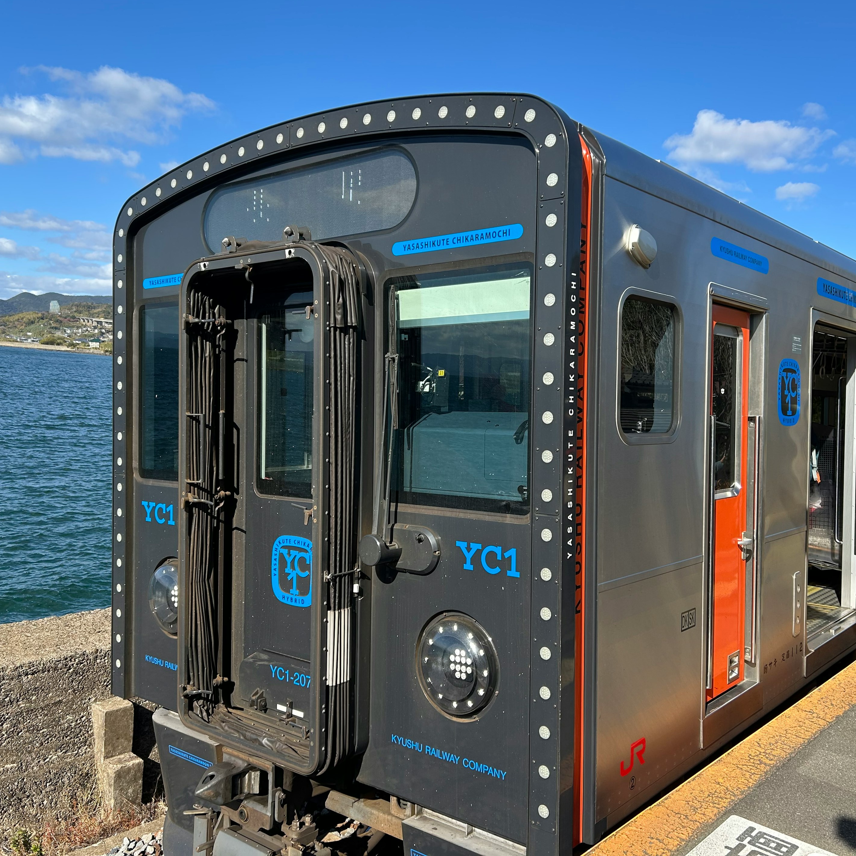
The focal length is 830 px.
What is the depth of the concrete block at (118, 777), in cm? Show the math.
Edges: (119, 754), (119, 809)
True size ≈ 29.6 cm
Size in the image = 809 - 754 = 55 px
Distance from the camera = focal length · true size / size in the image = 830 · 29.6 / 55 = 446.7 cm
